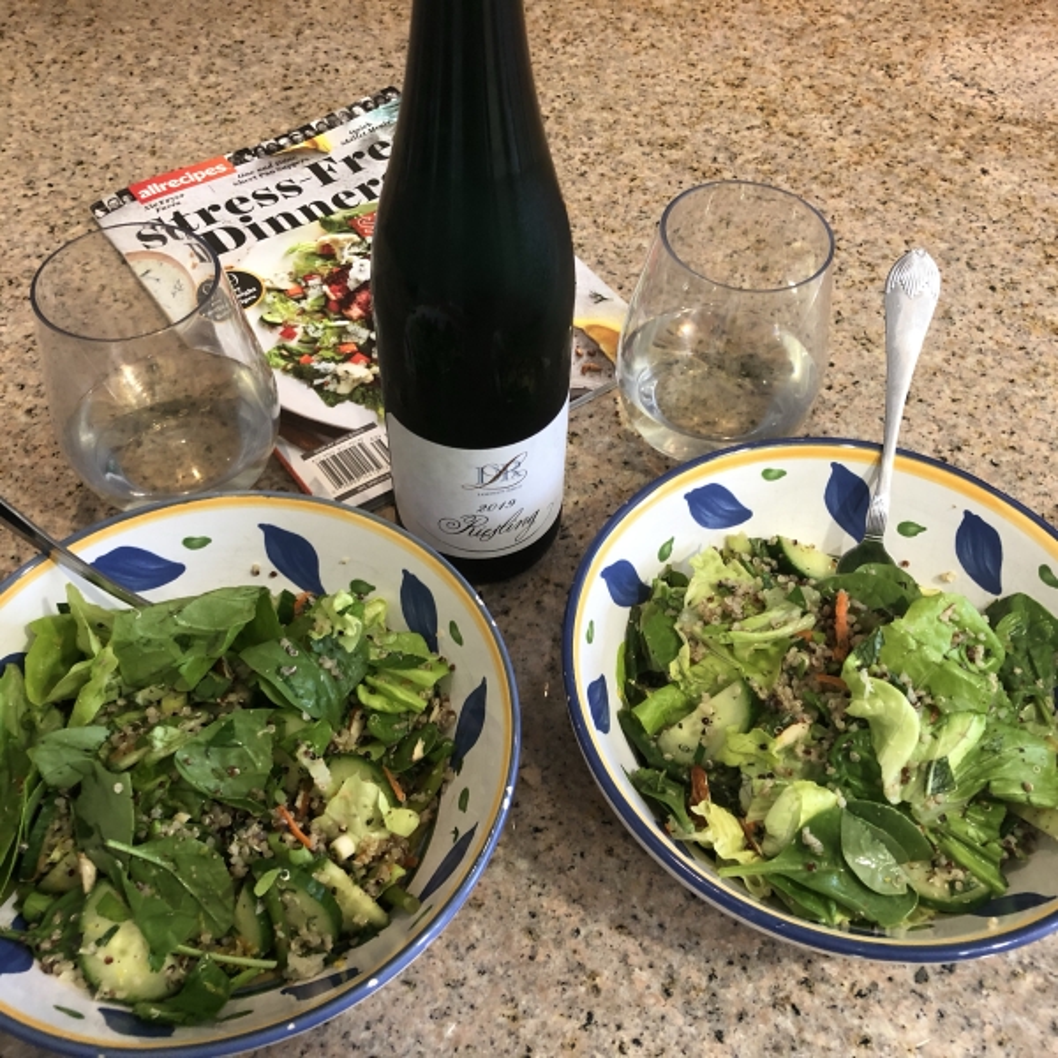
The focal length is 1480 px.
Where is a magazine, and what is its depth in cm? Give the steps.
Location: (325, 284)
Opposite edges: (203, 163), (573, 401)
Size in the image = sqrt((573 - 203)^2 + (401 - 163)^2) = 440 px
Actual size ≈ 20.9 cm
Depth = focal length * actual size / size in the image = 1480 * 20.9 / 440 = 70.3 cm
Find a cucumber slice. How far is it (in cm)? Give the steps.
Location: (120, 956)
Opposite edges: (85, 903), (150, 998)
Size in the image = sqrt((150 - 85)^2 + (998 - 903)^2) = 115 px
Actual size ≈ 3.6 cm
Depth = focal length * actual size / size in the image = 1480 * 3.6 / 115 = 46.3 cm
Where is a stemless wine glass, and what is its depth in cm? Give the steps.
Location: (150, 367)
Opposite edges: (90, 233), (207, 491)
Size in the image = sqrt((207 - 90)^2 + (491 - 233)^2) = 283 px
Actual size ≈ 11.5 cm
Depth = focal length * actual size / size in the image = 1480 * 11.5 / 283 = 60.1 cm
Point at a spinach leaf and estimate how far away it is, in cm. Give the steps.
Location: (829, 873)
Opposite edges: (723, 866), (912, 910)
Size in the image = sqrt((912 - 723)^2 + (910 - 866)^2) = 194 px
Actual size ≈ 6.4 cm
Depth = focal length * actual size / size in the image = 1480 * 6.4 / 194 = 48.8 cm
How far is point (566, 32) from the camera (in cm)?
86.9
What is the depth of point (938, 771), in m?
0.512
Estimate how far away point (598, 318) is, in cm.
69.0
